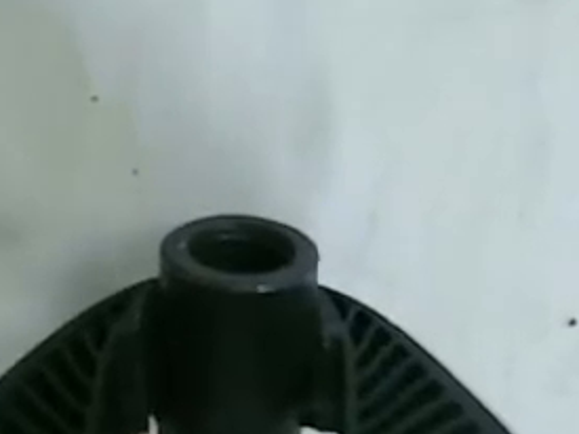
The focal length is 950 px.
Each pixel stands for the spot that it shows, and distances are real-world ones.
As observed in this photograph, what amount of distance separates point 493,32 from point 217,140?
0.135 feet

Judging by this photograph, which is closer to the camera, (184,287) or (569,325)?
(184,287)

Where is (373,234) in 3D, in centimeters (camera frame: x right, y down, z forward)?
(1.2, 0.3, 13.7)

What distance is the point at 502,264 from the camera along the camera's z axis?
139mm

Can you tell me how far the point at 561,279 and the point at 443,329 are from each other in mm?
19

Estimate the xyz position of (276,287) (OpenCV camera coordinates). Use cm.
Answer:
(-0.1, 0.8, 10.9)

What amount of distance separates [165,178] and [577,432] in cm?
7.3

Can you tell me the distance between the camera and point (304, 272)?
11.3 centimetres

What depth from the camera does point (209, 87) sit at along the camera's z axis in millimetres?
131

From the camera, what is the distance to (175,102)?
0.429 feet

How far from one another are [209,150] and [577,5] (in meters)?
0.055

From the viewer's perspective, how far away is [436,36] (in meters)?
0.131

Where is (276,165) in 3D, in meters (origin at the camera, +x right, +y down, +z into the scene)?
(-0.002, -0.007, 0.134)

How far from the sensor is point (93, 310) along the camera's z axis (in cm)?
11.8

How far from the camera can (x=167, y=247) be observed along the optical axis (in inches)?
4.54

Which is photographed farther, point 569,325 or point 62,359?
point 569,325

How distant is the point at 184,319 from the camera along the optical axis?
0.111 metres

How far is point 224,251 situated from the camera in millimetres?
122

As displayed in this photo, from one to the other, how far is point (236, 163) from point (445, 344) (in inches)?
1.62
